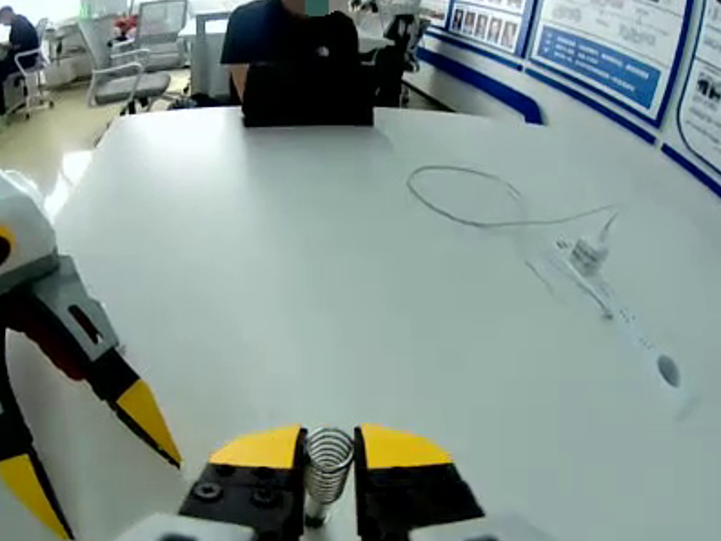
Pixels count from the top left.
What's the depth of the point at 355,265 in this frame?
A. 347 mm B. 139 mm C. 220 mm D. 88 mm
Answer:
A. 347 mm
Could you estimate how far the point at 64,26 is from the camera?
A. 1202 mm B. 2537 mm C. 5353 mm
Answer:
B. 2537 mm
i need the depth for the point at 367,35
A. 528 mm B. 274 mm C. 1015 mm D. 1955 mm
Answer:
D. 1955 mm
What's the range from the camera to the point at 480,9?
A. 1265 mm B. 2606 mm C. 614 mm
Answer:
B. 2606 mm
